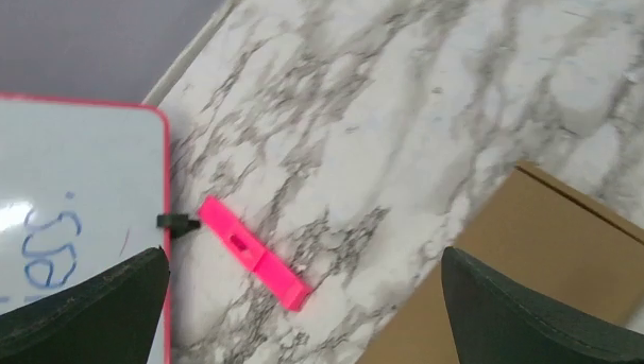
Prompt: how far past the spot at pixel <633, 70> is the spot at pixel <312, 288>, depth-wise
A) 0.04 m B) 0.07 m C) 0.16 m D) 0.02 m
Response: B

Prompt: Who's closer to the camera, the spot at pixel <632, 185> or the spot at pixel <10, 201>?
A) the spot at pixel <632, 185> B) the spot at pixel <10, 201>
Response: A

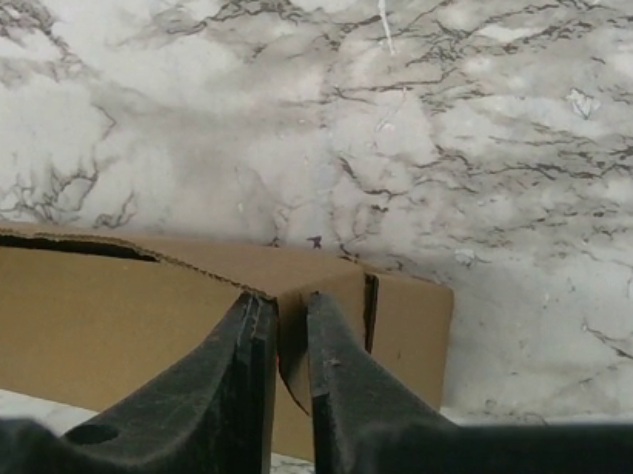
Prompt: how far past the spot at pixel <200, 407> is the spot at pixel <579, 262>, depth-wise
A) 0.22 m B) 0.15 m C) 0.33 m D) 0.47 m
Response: B

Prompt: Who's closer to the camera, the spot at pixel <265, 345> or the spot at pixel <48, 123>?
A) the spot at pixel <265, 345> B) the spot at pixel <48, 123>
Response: A

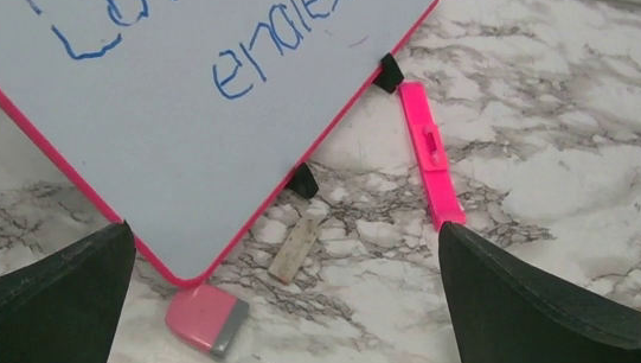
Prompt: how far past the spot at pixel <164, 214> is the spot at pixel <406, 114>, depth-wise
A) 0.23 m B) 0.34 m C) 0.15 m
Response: C

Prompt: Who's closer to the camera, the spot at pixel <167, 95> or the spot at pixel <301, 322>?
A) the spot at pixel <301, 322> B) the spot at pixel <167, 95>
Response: B

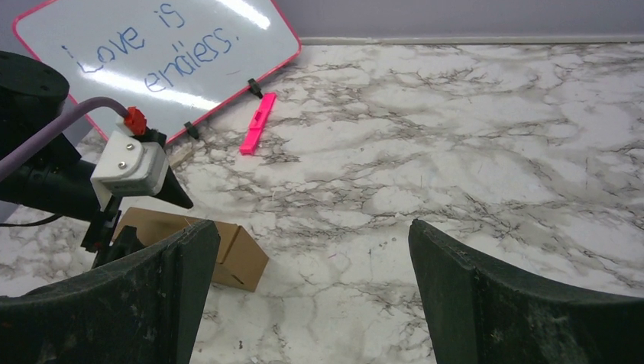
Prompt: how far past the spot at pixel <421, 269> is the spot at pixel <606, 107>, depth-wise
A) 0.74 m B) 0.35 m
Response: B

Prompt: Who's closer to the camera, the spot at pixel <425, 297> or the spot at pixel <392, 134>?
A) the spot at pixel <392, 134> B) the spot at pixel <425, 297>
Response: B

